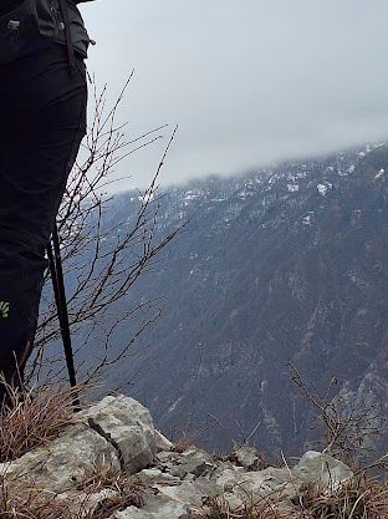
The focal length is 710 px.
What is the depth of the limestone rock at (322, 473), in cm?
366.6
